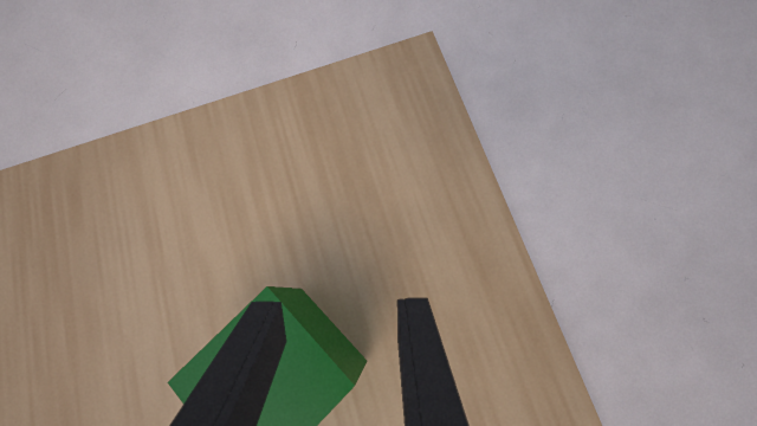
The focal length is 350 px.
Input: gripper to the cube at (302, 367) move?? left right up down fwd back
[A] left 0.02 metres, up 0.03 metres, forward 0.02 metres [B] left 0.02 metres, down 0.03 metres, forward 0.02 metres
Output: [B] left 0.02 metres, down 0.03 metres, forward 0.02 metres
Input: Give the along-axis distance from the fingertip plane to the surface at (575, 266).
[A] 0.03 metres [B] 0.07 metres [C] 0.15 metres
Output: [B] 0.07 metres
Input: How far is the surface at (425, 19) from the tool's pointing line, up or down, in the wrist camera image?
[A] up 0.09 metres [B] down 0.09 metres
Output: [A] up 0.09 metres
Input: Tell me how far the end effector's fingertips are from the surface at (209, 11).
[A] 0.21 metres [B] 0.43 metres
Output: [A] 0.21 metres
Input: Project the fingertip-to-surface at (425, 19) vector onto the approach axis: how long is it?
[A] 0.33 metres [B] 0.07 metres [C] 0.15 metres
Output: [C] 0.15 metres
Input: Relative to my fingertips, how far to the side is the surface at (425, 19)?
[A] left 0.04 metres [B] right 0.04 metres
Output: [B] right 0.04 metres
